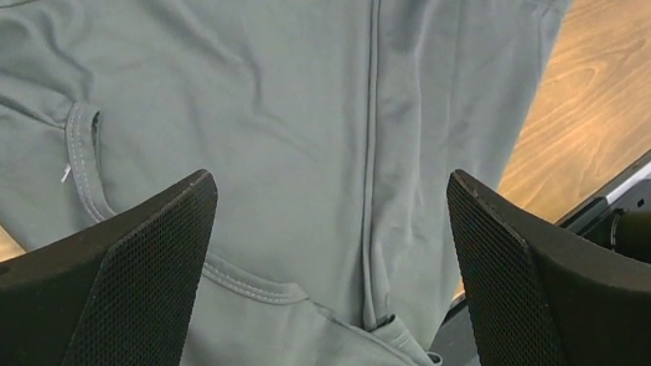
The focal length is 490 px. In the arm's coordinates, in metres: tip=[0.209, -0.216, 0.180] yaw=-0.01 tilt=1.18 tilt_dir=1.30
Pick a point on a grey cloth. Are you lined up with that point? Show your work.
Grey cloth: at (278, 45)
Where the gripper would land, going straight down: (190, 206)
Error right in the image ~ 0.052 m
Error up in the image ~ 0.111 m
Image right, in the arm's axes = (cos(yaw), sin(yaw)) = (cos(-0.01), sin(-0.01)) = (1.000, -0.010)
Image up, in the arm's axes = (-sin(yaw), cos(yaw)) = (0.010, 1.000)
Move = error right * image right + error up * image up = 0.052 * (1.000, -0.010) + 0.111 * (0.010, 1.000) = (0.053, 0.110) m
New position = tip + move = (0.209, -0.216) + (0.053, 0.110) = (0.262, -0.106) m
Distance to move = sqrt(0.053**2 + 0.110**2) = 0.122 m
Lined up (within 0.02 m)? 0.122 >= 0.02, so no
